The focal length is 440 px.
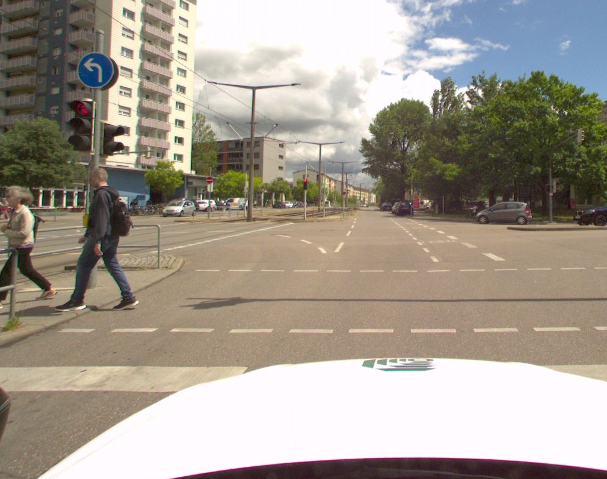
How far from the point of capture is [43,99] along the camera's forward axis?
69.3m

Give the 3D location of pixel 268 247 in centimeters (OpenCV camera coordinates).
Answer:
(-95, 21, 1416)

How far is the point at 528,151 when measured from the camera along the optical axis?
30.5 metres

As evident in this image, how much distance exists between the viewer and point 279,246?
1435 centimetres

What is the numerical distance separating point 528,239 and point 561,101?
22511 millimetres

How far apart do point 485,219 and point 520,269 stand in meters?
21.8

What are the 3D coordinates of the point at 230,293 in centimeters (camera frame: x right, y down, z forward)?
(-107, 82, 753)

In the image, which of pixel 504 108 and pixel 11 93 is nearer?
pixel 504 108

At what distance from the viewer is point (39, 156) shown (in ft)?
151

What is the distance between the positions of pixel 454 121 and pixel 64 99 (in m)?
54.1

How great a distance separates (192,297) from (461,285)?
436cm

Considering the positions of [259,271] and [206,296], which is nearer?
[206,296]

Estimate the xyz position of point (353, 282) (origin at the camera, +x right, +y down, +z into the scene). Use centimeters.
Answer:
(97, 77, 809)

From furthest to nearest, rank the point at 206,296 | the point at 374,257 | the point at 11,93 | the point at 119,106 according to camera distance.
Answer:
the point at 11,93 → the point at 119,106 → the point at 374,257 → the point at 206,296

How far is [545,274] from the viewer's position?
7.69 m

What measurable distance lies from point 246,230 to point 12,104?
6416 cm

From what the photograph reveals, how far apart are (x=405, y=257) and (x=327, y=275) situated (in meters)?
2.92

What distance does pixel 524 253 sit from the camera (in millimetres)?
10585

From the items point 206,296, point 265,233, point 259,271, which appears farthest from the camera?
point 265,233

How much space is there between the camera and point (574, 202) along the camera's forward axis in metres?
38.5

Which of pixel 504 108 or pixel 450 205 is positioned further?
pixel 450 205

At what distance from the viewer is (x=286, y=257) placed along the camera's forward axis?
37.8 ft

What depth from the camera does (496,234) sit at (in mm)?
16869
